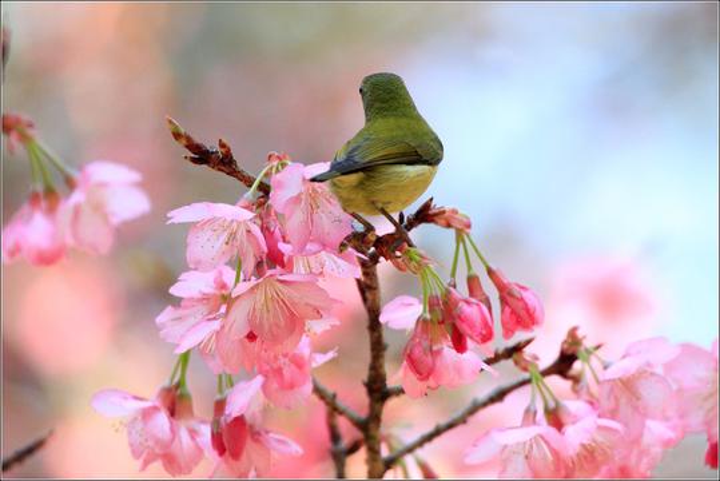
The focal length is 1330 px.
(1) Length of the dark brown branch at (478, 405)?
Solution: ~9.2 centimeters
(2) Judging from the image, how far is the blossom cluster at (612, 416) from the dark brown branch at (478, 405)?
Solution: ~5.7 centimeters
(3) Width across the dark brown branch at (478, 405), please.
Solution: ~0.5 centimeters
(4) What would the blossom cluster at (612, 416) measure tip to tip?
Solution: ~10.8 centimeters
